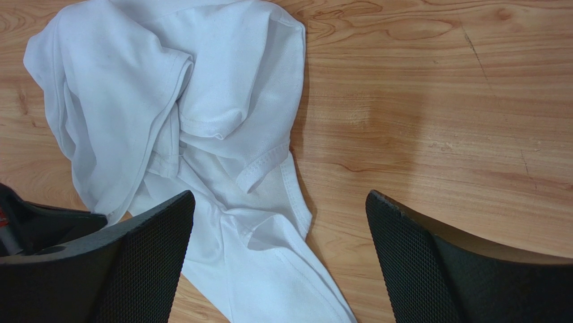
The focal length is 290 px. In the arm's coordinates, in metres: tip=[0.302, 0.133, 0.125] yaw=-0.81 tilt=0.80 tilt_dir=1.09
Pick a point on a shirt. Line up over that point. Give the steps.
Shirt: at (168, 121)
Spot straight below the gripper: (324, 164)
Offset right in the picture ≈ -0.140 m
Offset up in the picture ≈ 0.039 m
Picture right, in the arm's axes = (cos(yaw), sin(yaw)) = (cos(-0.81), sin(-0.81)) = (0.689, -0.724)
Picture up, in the arm's axes = (-sin(yaw), cos(yaw)) = (0.724, 0.689)
Move = offset right × picture right + offset up × picture up = -0.140 × (0.689, -0.724) + 0.039 × (0.724, 0.689) = (-0.068, 0.128) m
New position = tip + move = (0.302, 0.133) + (-0.068, 0.128) = (0.234, 0.261) m
Length of the move = √((-0.068)² + 0.128²) = 0.145 m
Lined up before the move (within 0.02 m)? 0.145 ≥ 0.02, so no
